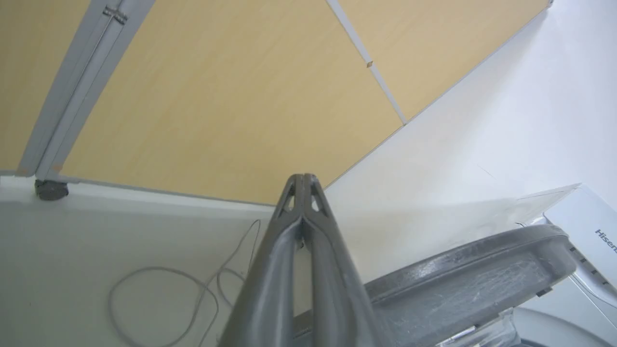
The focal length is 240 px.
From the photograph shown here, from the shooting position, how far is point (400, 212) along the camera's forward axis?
109.3 centimetres

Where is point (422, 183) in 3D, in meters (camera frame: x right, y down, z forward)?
(0.533, 0.067, 1.077)

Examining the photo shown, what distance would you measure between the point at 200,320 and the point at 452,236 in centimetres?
97.6

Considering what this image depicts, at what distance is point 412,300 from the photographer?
15.6 centimetres

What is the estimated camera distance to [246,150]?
30.20 inches

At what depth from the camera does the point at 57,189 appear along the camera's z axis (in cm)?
55.2

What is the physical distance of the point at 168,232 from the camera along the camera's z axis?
72.5cm

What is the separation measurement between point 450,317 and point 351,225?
108.0 cm

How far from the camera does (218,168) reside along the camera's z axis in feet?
2.534

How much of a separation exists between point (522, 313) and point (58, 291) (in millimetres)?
906

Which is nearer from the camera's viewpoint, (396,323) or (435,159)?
(396,323)

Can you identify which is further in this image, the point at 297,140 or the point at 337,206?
the point at 337,206

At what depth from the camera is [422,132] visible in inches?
44.61

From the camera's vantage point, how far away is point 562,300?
0.383m

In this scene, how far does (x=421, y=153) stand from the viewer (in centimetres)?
111.1

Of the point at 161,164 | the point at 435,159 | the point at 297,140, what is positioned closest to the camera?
the point at 161,164

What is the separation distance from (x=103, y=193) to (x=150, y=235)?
0.178 m

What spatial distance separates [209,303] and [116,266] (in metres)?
0.262

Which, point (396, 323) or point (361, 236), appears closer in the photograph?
point (396, 323)

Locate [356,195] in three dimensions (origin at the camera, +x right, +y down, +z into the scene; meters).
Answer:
(0.260, 0.140, 1.227)

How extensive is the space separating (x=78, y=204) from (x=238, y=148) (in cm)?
43.5

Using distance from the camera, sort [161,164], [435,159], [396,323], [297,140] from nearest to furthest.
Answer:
1. [396,323]
2. [161,164]
3. [297,140]
4. [435,159]

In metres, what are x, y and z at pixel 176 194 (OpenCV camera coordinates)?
(-0.434, 0.088, 0.784)
